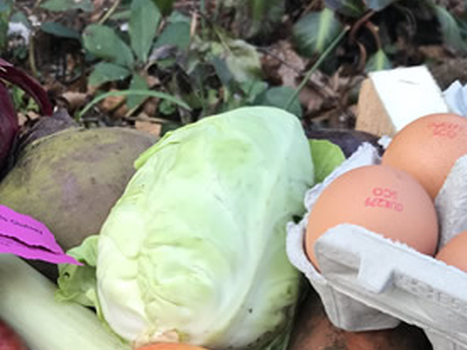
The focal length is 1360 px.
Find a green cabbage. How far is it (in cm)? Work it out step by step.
Position in the image: (205, 239)
Opposite edges: (127, 340), (293, 117)
Size in the image = √((293 − 127)² + (340 − 117)²) = 278 px
Physical size ≈ 11.7 cm
Depth = focal length × physical size / size in the image = 1360 × 11.7 / 278 = 57.2 cm
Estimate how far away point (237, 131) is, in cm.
59.4
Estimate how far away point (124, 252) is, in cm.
58.0
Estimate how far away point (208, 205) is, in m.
0.567
